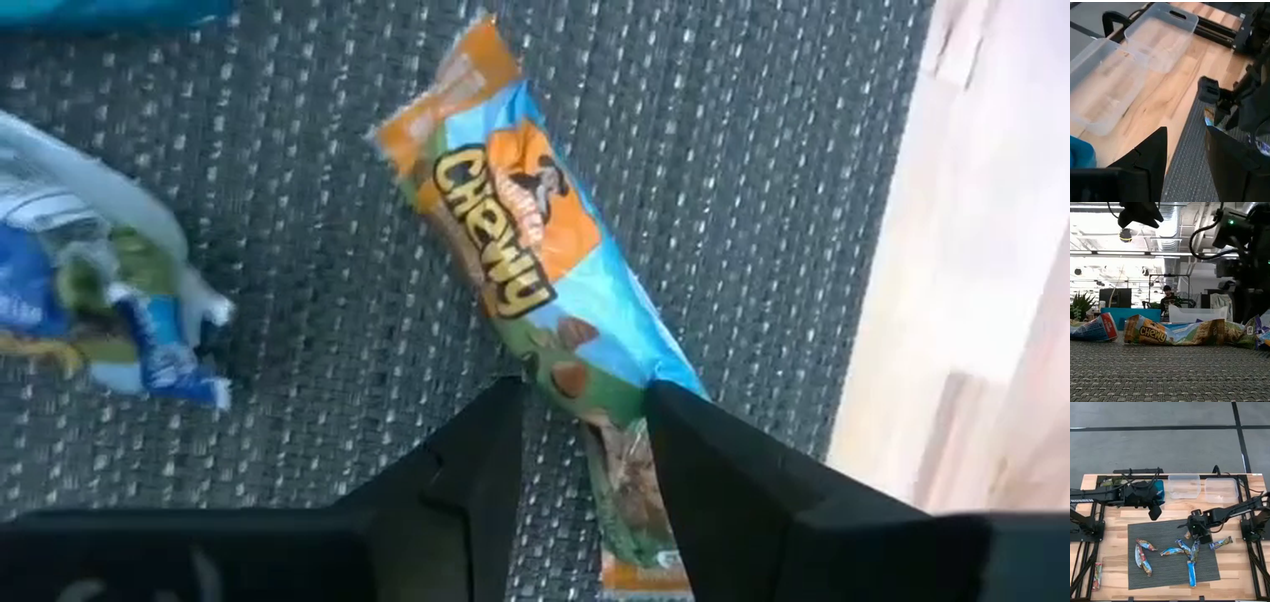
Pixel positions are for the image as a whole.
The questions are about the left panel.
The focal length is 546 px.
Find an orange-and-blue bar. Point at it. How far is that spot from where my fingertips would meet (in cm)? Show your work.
Where the fingertips would meet: at (591, 397), depth ≈ 10.9 cm
Orange-and-blue bar: at (533, 310), depth ≈ 10.6 cm
Forward = object depth - fingertip depth = 10.6 - 10.9 = -0.3 cm
Right of the fingertips ≈ -1.2 cm
Down from the fingertips ≈ -1.7 cm
Straight-line distance = sqrt(forward^2 + right^2 + down^2) = sqrt((-0.3)^2 + (-1.2)^2 + (-1.7)^2) = 2.1 cm
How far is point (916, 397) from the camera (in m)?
0.15
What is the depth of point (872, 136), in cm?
13.6
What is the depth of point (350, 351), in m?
0.12
